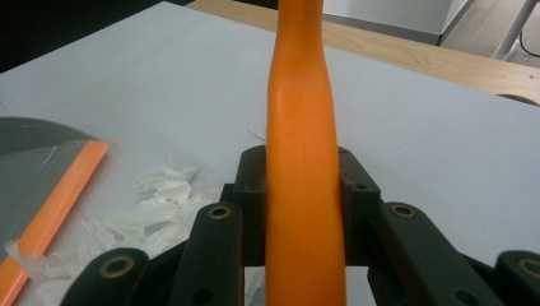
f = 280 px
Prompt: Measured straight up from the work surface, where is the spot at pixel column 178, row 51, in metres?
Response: about 0.000 m

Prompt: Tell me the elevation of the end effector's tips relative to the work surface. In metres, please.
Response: about 0.083 m

